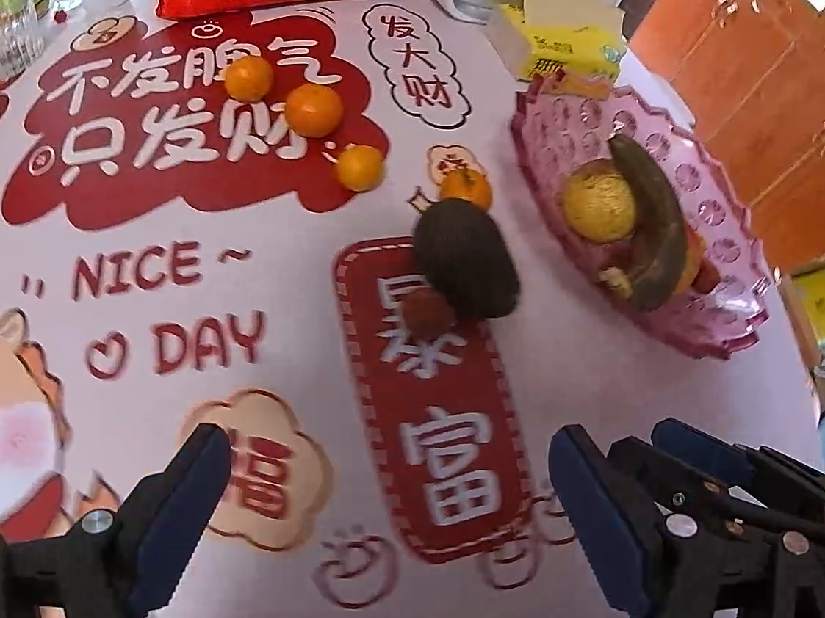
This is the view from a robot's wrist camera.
In camera coordinates, the dark overripe banana has a depth of 11 in.
The small red-brown fruit at (431, 313) measures 1 in across.
The dark avocado appears at a camera distance of 10 in.
From the look of it, the yellow fruit at (599, 201) is 12 in from the camera.
Looking through the camera, the pink plastic fruit plate is about 13 in away.
Seen from the camera, the yellow tissue box lies at a depth of 16 in.
